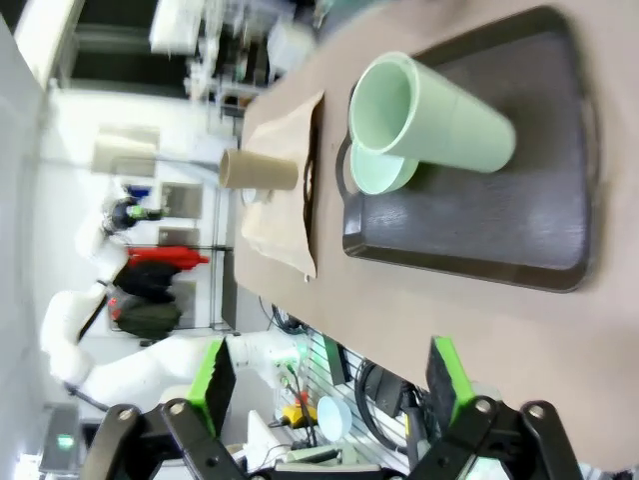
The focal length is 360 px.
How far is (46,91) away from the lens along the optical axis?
2.870 metres

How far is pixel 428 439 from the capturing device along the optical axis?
1.939ft

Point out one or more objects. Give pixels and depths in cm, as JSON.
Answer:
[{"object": "dark tray", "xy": [499, 235], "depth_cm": 35.6}]

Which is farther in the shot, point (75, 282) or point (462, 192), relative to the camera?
point (75, 282)

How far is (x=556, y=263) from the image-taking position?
0.972ft

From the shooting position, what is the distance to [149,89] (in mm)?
3553

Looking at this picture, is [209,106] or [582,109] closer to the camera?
[582,109]

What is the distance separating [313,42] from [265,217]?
2210 millimetres

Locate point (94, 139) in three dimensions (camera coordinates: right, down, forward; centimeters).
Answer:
(-258.7, -122.7, 337.9)

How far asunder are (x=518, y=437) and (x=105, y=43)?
467.0 cm

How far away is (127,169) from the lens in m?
3.649

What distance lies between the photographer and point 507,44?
0.326 metres

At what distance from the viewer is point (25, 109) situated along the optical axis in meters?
2.489

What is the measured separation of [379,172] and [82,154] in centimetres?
410.0

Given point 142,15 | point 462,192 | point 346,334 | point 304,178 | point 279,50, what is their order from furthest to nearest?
point 142,15 → point 279,50 → point 304,178 → point 346,334 → point 462,192

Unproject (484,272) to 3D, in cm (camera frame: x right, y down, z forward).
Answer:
(16.8, 2.5, 35.4)

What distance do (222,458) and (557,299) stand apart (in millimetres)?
332

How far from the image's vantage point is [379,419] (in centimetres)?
73.8
